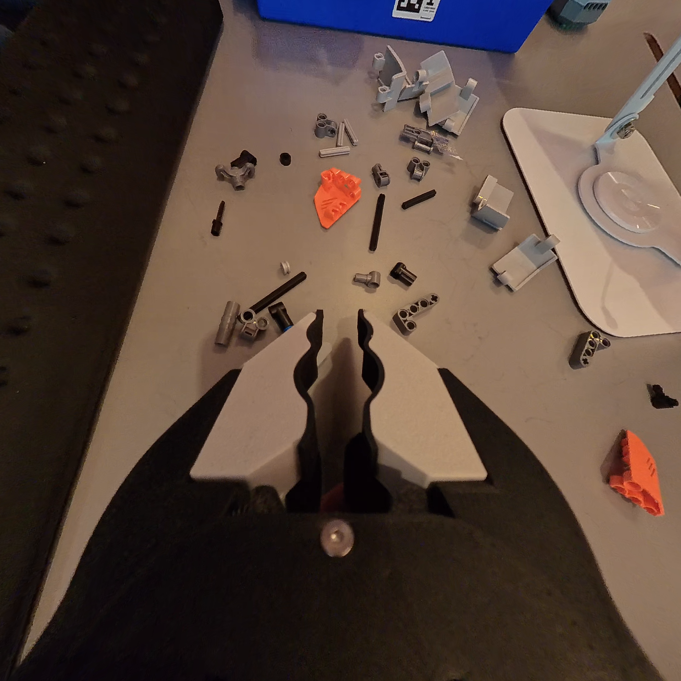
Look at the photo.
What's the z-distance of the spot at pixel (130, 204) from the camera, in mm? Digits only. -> 149
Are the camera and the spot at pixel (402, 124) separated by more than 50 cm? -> no
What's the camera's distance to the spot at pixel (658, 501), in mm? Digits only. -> 150
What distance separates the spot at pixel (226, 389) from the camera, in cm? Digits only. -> 8.5
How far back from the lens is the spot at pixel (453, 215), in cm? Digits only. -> 21.3
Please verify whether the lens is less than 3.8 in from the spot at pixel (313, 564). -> yes
